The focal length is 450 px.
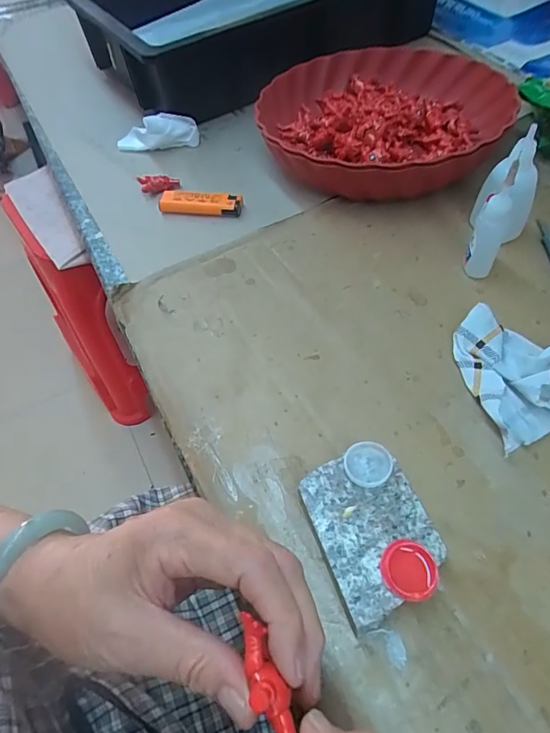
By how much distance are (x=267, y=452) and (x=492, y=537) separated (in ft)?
0.458

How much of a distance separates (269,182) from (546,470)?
372 mm

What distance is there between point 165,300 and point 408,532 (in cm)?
24.9

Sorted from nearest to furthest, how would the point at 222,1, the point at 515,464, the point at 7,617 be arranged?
the point at 7,617, the point at 515,464, the point at 222,1

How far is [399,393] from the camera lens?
315 millimetres

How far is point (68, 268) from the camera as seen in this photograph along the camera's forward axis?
0.824 m

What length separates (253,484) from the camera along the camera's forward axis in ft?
0.931

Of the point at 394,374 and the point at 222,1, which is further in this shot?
the point at 222,1

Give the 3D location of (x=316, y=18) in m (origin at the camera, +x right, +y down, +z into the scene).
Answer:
(0.051, -0.430, 0.561)

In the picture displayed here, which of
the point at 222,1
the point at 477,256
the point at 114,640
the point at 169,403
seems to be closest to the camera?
the point at 114,640

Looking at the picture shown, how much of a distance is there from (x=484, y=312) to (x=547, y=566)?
169 mm

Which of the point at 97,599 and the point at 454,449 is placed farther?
the point at 454,449

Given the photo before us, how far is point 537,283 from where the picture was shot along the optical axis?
35.9 cm

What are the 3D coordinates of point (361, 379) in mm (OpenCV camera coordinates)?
(61, 9, 321)

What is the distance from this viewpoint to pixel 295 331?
0.348 metres

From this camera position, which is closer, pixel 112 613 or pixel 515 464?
pixel 112 613

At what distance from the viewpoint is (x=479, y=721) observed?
212 millimetres

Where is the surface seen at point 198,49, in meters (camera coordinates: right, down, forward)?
(-0.087, -0.360, 0.516)

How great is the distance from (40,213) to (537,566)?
98.3 cm

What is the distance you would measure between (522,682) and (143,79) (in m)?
0.761

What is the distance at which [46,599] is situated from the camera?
0.187 metres

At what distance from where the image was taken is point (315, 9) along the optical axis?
54.8 centimetres

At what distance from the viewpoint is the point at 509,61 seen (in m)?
0.598
